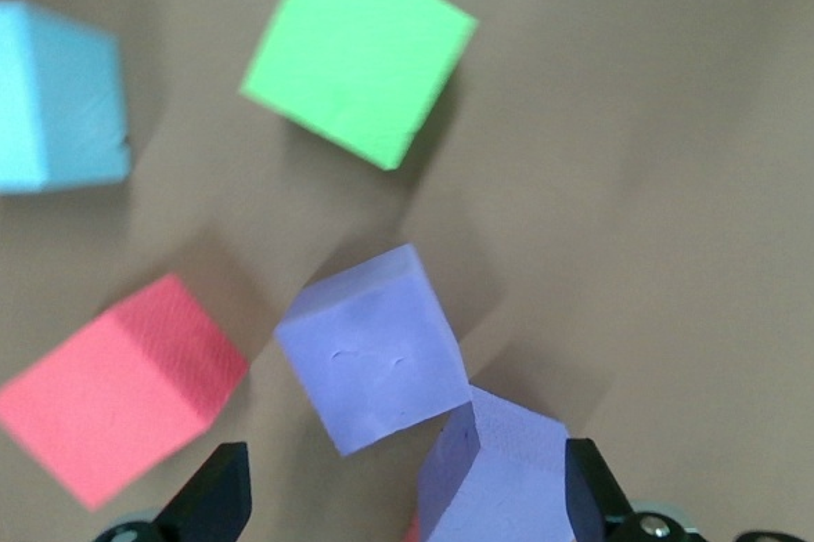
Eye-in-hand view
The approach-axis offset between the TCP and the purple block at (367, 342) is 4.1 centimetres.
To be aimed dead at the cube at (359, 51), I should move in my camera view up.
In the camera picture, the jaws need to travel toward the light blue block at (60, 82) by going up.
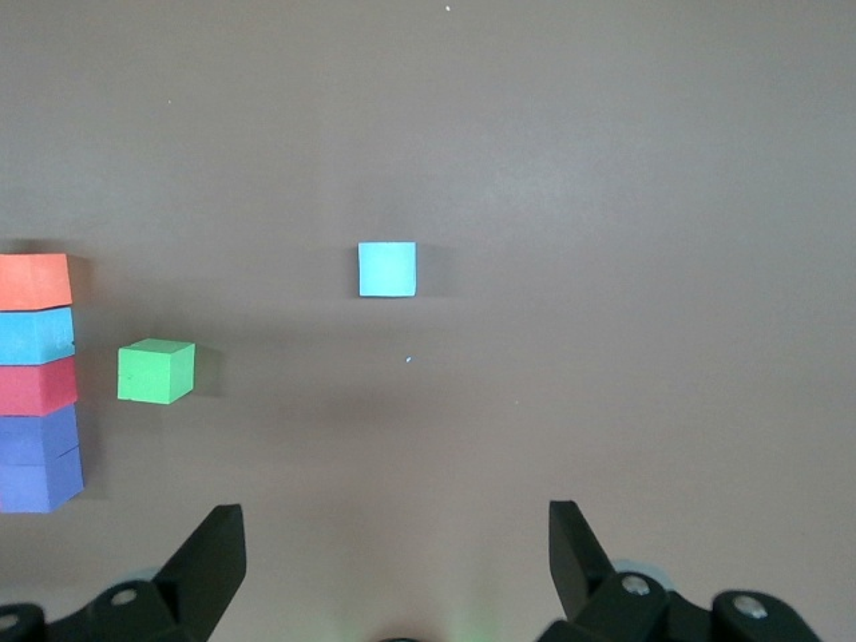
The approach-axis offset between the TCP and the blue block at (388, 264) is 41.5 centimetres.
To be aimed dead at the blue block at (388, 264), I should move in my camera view up.
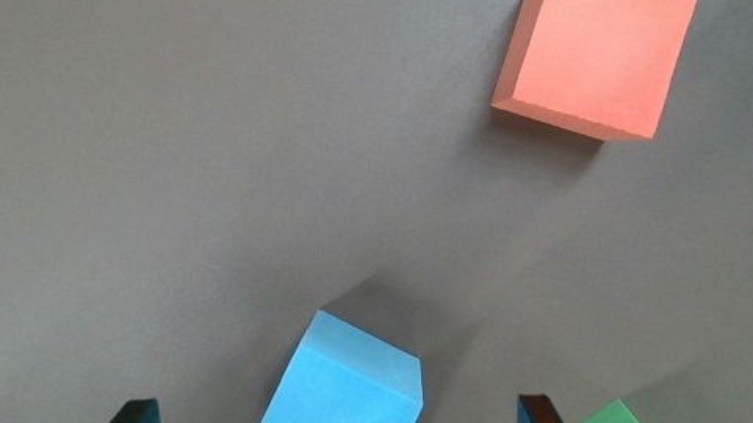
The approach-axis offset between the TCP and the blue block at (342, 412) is 8.8 centimetres.
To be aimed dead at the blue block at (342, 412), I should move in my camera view down.
